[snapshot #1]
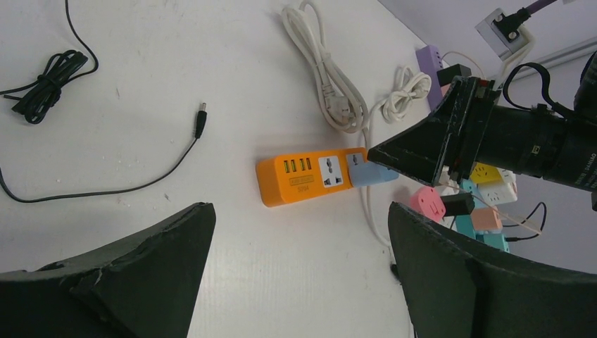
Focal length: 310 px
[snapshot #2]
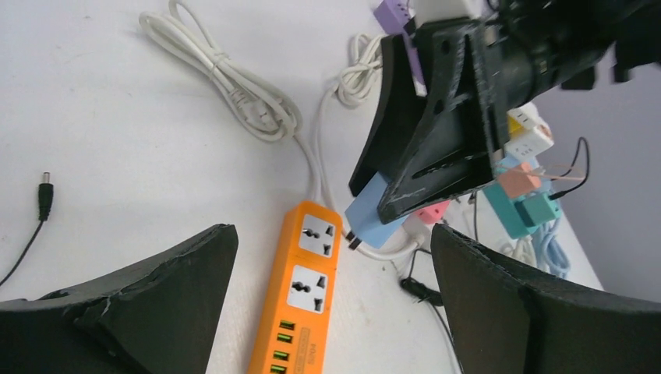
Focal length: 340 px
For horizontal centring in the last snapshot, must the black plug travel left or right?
Right.
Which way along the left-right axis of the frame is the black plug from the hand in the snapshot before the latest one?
Left.
